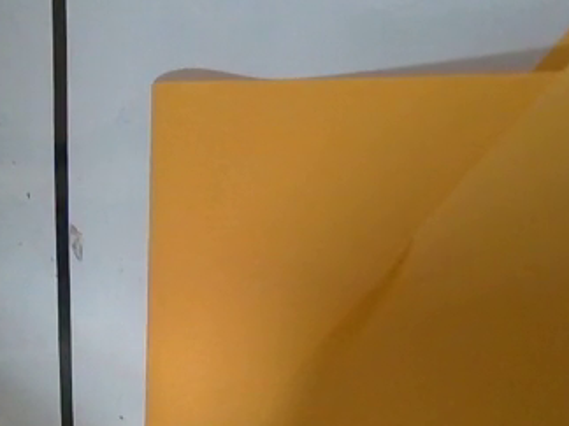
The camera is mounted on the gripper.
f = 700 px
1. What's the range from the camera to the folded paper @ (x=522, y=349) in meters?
approx. 0.065 metres
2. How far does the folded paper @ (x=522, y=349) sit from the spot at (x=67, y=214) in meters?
approx. 0.077 metres
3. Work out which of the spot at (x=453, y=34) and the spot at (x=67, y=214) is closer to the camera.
the spot at (x=453, y=34)
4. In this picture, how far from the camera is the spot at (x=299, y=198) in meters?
approx. 0.081 metres
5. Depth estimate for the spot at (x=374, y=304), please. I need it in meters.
approx. 0.075 metres
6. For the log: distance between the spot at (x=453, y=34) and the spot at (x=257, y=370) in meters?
approx. 0.045 metres
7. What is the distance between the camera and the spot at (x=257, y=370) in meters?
approx. 0.087 metres
